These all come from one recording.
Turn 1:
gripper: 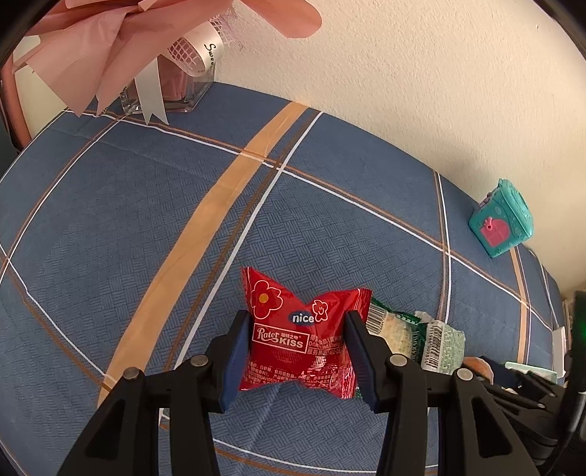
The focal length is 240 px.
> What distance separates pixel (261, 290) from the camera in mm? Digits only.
112
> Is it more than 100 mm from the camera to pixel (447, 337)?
yes
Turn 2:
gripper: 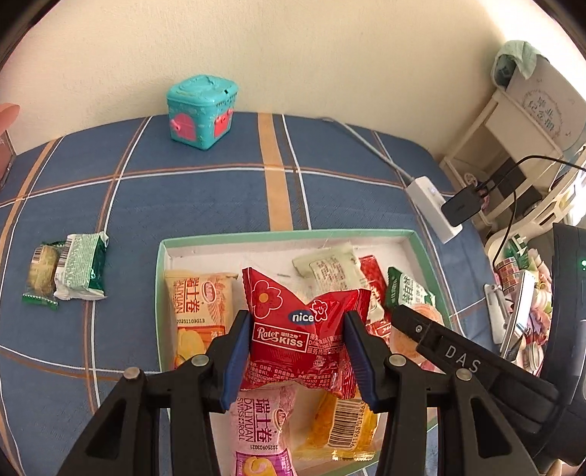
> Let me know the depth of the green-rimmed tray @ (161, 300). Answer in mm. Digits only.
164
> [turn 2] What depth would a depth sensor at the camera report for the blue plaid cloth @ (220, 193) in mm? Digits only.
257
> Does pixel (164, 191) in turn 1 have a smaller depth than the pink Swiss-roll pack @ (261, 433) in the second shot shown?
no
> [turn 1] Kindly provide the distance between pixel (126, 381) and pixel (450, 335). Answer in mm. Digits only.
213
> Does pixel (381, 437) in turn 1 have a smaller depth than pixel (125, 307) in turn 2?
yes
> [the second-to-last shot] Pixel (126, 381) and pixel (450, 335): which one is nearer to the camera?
pixel (126, 381)
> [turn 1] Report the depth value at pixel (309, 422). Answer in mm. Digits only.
121
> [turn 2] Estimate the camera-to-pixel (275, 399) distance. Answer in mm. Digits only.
138
